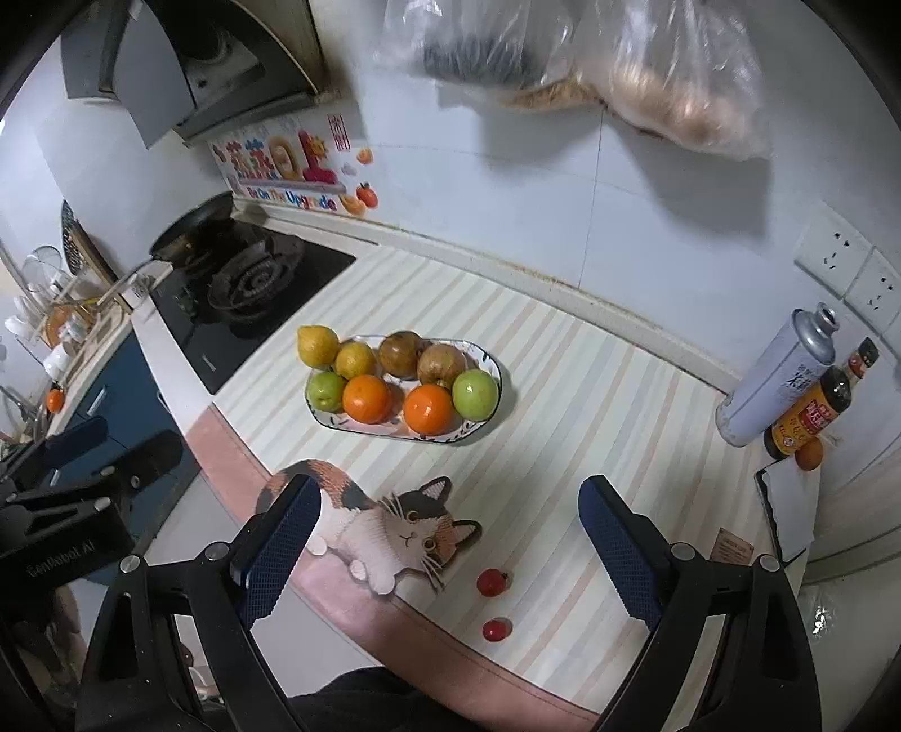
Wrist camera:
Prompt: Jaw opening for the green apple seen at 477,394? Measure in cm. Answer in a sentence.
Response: The breadth of the green apple seen at 477,394 is about 5.4 cm.

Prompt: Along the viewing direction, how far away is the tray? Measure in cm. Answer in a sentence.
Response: The camera is separated from the tray by 45.1 cm.

